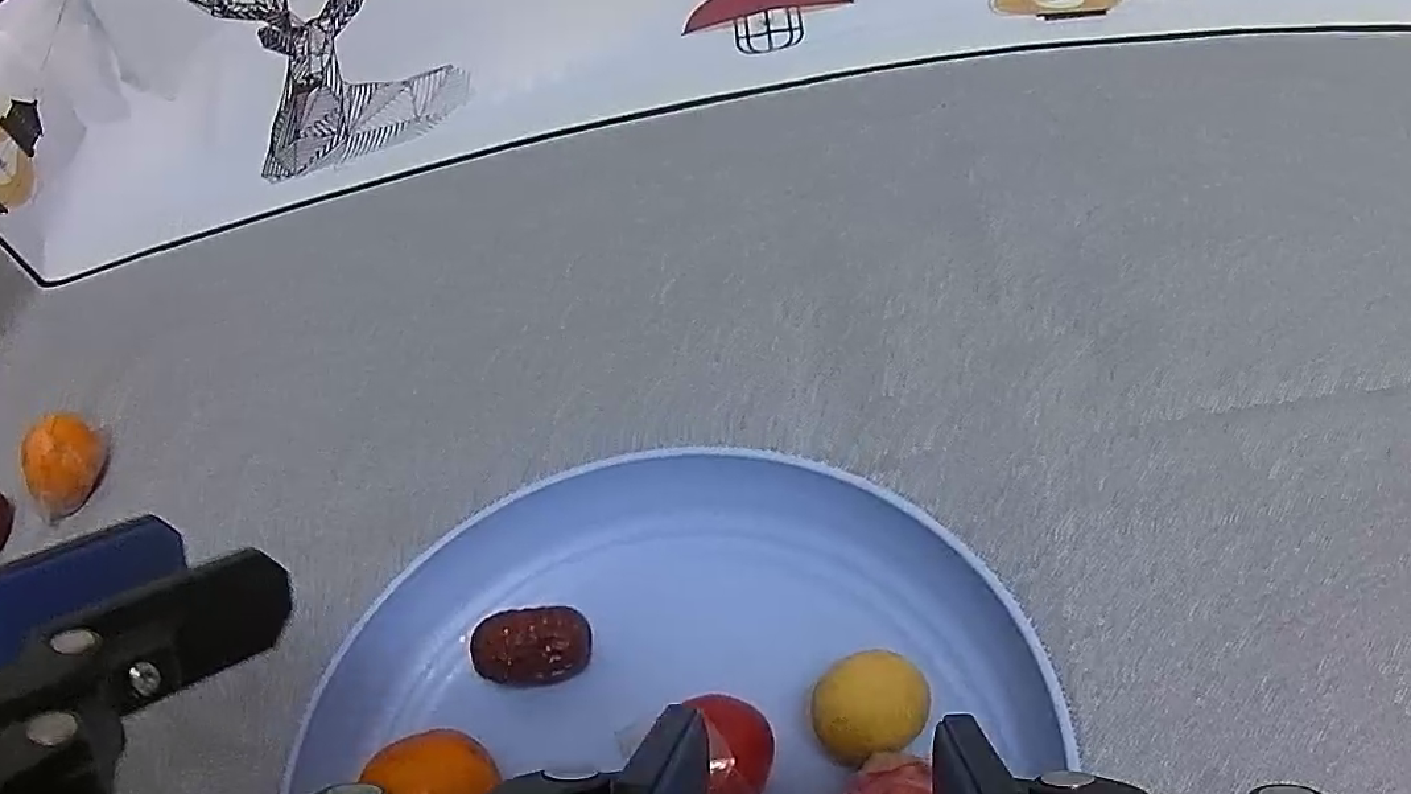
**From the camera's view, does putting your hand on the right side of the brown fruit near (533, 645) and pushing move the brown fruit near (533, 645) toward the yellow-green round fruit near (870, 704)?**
no

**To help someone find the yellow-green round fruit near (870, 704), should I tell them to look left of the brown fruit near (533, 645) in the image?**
no

